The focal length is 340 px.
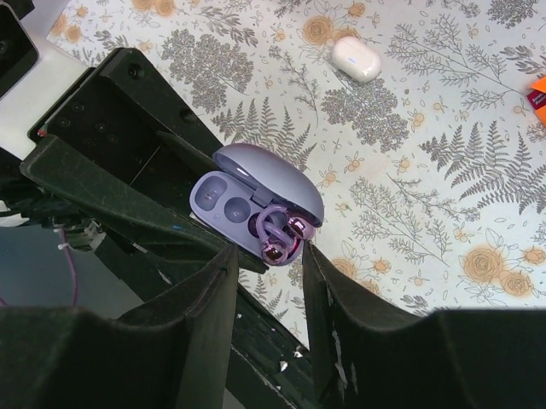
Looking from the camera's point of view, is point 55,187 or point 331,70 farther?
point 331,70

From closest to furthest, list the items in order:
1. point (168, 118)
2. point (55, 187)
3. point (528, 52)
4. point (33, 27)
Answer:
point (55, 187) → point (168, 118) → point (528, 52) → point (33, 27)

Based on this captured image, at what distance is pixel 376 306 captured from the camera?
0.264 feet

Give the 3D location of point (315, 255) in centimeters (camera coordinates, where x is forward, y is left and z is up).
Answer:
(12.7, -1.6, -1.8)

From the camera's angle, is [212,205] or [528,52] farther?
[528,52]

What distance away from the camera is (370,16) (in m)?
0.43

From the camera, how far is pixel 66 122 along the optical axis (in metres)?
0.16

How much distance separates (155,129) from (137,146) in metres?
0.02

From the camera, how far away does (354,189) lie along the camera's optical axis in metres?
0.44

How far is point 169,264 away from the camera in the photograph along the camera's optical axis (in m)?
0.51

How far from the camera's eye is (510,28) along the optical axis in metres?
0.39

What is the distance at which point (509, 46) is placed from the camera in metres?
0.39

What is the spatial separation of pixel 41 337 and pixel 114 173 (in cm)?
17.0

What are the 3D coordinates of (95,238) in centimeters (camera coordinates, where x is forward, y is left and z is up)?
(54.1, 28.9, -4.9)

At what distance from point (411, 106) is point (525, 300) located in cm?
27.0

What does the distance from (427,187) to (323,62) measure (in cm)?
21.3

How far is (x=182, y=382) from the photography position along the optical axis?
63 mm
